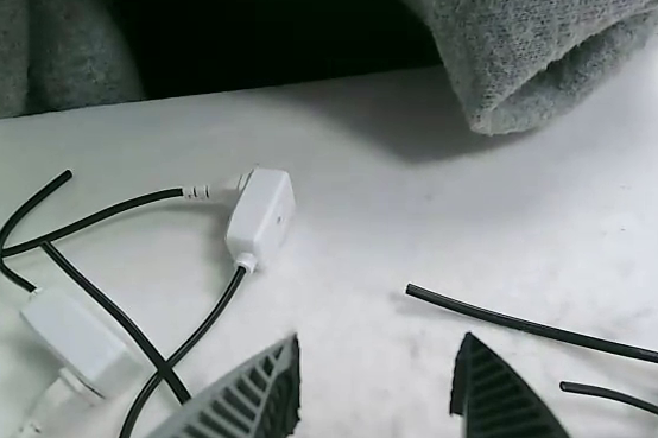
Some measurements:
<question>Which lateral direction should the grey cloth seen at [530, 36] be displaced in so that it is horizontally centred in the frame, the camera remaining stationary?</question>
<answer>Left</answer>
<question>To bring the grey cloth seen at [530, 36] to the white plug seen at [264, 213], should the robot move it toward the left or the right side of the image?</question>
<answer>Left</answer>
<question>Image-space vertical direction needed to move the white plug onto the grey cloth seen at [530, 36]: up or down?</question>
<answer>Up</answer>
